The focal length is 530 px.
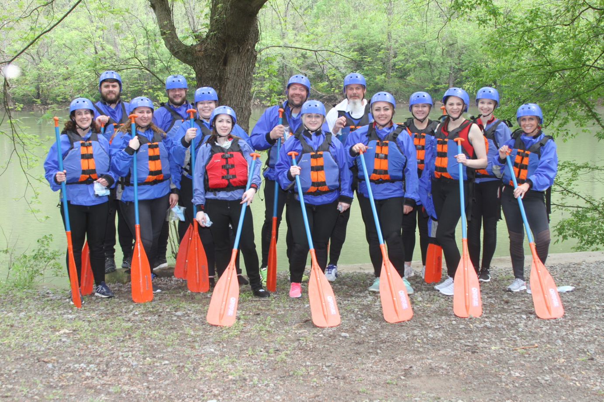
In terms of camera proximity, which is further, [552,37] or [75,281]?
[552,37]

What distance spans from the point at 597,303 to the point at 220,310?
10.2 feet

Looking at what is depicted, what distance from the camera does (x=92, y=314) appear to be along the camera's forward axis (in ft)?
13.8

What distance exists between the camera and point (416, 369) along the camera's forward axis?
3189 mm

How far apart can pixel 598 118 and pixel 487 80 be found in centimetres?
167

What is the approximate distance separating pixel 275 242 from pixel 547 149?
2.48 m

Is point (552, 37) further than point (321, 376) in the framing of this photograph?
Yes

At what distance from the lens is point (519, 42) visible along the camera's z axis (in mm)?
7168

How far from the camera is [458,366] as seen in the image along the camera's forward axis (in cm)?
322

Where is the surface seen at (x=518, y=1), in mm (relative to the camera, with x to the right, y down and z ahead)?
(3749, -3462, 9102)

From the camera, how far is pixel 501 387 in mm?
2951

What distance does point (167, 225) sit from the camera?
18.3 feet

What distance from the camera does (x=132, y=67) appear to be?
271 inches

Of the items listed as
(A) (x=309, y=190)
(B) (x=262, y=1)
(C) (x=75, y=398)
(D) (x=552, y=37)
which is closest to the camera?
(C) (x=75, y=398)

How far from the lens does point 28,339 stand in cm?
365

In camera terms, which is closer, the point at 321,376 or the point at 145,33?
the point at 321,376

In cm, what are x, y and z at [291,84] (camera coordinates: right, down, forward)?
(-10, -108, 486)

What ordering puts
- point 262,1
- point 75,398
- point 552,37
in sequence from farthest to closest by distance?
1. point 552,37
2. point 262,1
3. point 75,398

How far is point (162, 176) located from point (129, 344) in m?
1.62

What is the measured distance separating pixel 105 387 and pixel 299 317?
1.57 meters

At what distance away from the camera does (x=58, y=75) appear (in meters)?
8.34

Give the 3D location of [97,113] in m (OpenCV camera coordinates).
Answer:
(-1.90, -0.81, 4.88)

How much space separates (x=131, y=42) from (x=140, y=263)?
629 cm
